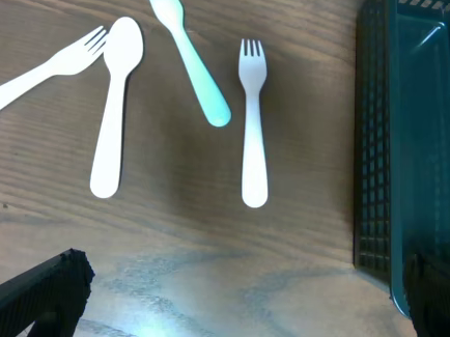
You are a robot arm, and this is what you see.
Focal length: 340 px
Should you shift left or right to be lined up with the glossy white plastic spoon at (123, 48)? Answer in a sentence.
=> In this image, the glossy white plastic spoon at (123, 48) sits on the gripper's left.
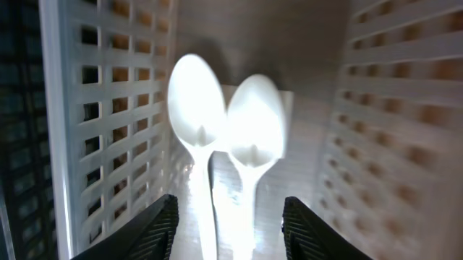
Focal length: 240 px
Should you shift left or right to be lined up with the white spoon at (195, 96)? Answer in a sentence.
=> In this image, the white spoon at (195, 96) sits on the gripper's left.
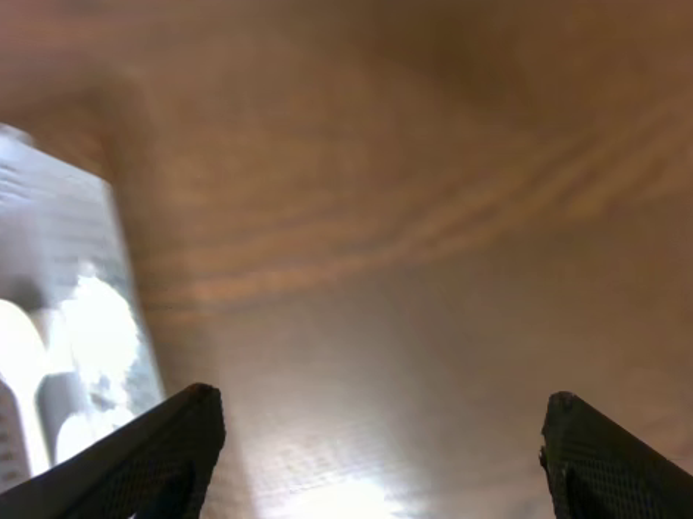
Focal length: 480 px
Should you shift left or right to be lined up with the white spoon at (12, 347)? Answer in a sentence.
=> In this image, the white spoon at (12, 347) sits on the gripper's left.
